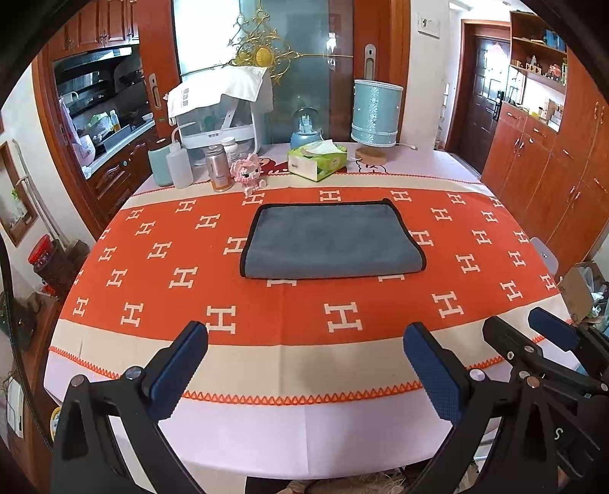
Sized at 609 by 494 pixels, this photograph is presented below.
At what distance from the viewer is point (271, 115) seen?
28.65 inches

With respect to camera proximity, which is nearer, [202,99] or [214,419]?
[214,419]

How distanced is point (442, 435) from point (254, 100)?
30.49 inches

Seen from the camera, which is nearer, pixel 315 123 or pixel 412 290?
pixel 412 290

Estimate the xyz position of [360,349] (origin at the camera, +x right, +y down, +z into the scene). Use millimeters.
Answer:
(75, 119, 281)

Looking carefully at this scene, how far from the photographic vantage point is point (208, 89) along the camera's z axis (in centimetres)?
47.9

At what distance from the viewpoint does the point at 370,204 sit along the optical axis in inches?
18.44

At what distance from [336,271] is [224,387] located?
0.23 m

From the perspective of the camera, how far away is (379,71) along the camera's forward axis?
0.57 meters

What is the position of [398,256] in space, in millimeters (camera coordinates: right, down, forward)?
(155, -2, 359)

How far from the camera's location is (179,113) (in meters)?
0.51

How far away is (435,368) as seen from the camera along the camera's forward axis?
0.08 m

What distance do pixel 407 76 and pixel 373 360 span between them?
858 millimetres

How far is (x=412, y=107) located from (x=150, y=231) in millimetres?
914

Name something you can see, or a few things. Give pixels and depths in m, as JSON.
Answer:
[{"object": "orange patterned tablecloth", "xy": [152, 289], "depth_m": 0.350}, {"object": "snow globe", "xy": [305, 127], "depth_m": 0.622}, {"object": "blue lamp", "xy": [376, 114], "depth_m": 0.512}, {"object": "green tissue box", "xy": [318, 163], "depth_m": 0.519}, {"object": "white appliance", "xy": [221, 114], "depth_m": 0.584}, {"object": "pink toy", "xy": [249, 175], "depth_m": 0.503}]

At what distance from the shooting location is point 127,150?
124.0 cm

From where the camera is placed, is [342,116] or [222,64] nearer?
[222,64]

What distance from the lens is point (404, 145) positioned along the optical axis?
0.76 m
